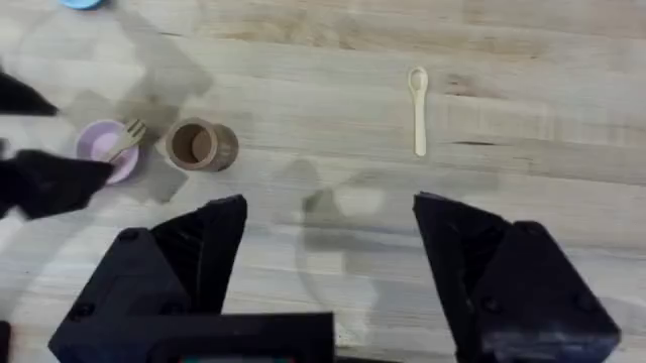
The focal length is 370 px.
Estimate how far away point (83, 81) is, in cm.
46.5
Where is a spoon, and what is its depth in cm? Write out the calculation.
Position in the image: (420, 109)
Edges: (418, 67), (418, 155)
Size in pixels = 155 - 67 = 88 px
Physical size ≈ 11.2 cm
Distance from the camera = focal length · physical size / size in pixels = 370 · 11.2 / 88 = 47.1 cm
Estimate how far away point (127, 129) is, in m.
0.445
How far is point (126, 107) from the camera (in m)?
0.464
